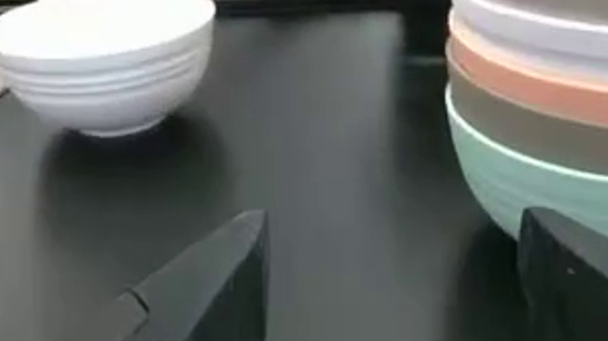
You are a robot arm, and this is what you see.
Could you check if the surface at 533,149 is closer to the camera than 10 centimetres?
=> Nope.
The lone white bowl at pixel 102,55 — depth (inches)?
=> Estimated at 15.0 inches.
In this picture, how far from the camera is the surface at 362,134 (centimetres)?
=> Roughly 43.0 centimetres from the viewpoint.
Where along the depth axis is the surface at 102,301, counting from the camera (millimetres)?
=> I'd say 313 millimetres.
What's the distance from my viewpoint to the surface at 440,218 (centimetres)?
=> Its depth is about 34.5 centimetres.
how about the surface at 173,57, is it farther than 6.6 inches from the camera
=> Yep.
